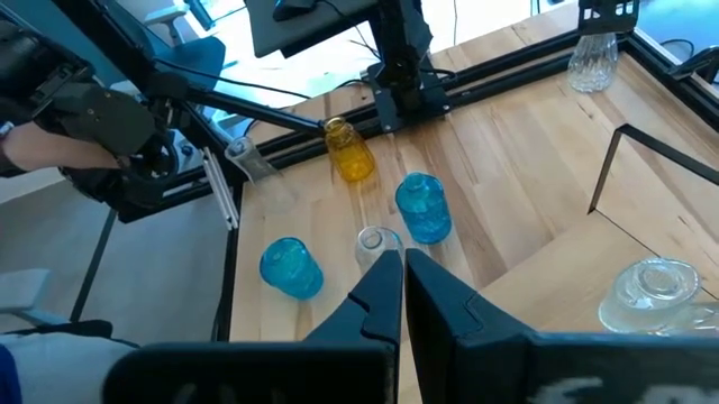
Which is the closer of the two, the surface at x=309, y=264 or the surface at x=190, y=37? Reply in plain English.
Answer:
Of the surface at x=309, y=264 and the surface at x=190, y=37, the one in front from the camera's view is the surface at x=309, y=264.
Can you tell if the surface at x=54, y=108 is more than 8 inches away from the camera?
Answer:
yes
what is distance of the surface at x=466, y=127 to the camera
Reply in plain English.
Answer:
The range from the camera to the surface at x=466, y=127 is 24.5 inches.
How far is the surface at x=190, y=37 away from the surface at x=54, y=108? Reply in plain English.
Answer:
Going straight from the surface at x=190, y=37 to the surface at x=54, y=108 covers 85.9 inches.
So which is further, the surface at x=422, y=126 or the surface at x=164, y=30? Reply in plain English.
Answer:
Of the pair the surface at x=422, y=126 and the surface at x=164, y=30, the one farther out is the surface at x=164, y=30.
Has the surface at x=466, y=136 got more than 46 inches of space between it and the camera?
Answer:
no
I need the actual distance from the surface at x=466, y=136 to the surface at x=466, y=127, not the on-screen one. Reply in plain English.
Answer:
From the surface at x=466, y=136 to the surface at x=466, y=127 it is 0.8 inches.
